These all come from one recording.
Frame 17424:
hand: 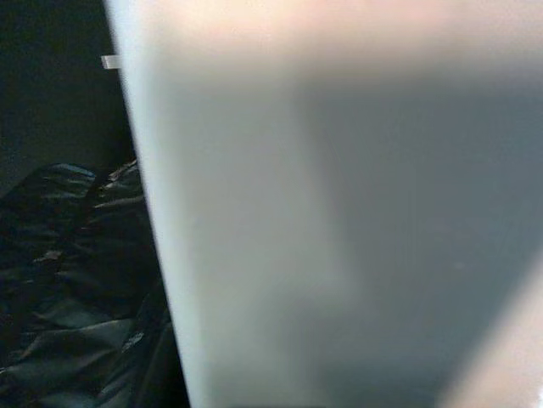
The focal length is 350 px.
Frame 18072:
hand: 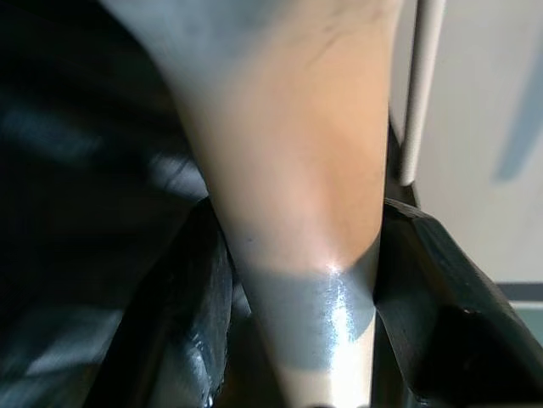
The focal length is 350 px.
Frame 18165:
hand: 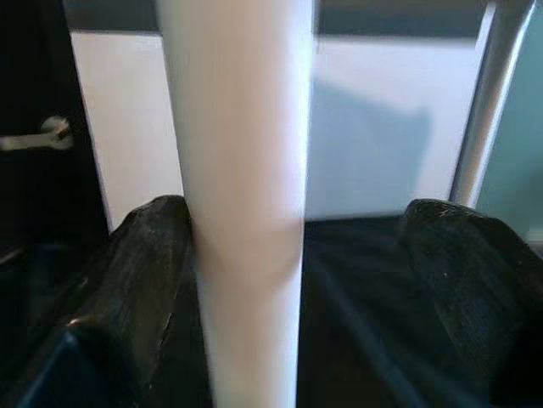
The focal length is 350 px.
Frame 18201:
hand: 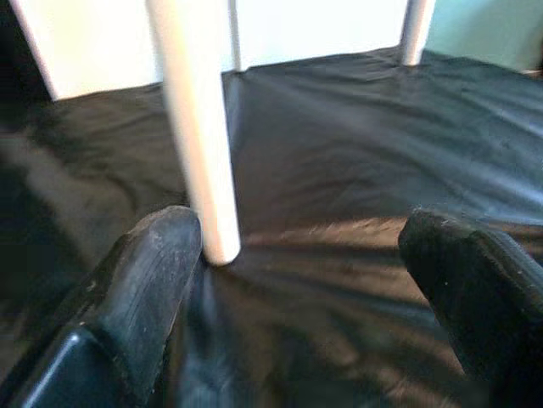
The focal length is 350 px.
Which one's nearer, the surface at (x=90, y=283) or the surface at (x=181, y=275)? The surface at (x=90, y=283)
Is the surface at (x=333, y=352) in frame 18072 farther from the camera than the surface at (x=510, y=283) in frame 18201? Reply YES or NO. YES
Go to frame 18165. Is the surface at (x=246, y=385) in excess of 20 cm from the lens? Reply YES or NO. NO
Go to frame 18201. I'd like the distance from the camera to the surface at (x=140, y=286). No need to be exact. 6 cm
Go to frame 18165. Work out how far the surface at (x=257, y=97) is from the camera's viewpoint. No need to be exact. 7 cm
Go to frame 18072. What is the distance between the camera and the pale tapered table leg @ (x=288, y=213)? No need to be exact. 6 cm
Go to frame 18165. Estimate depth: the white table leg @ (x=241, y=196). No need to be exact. 8 cm
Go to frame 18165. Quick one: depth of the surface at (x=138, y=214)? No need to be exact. 8 cm
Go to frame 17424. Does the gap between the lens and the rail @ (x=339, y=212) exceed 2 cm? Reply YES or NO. YES
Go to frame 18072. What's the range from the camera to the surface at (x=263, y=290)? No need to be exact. 8 cm
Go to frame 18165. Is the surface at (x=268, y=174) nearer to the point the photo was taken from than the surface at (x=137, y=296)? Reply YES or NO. NO
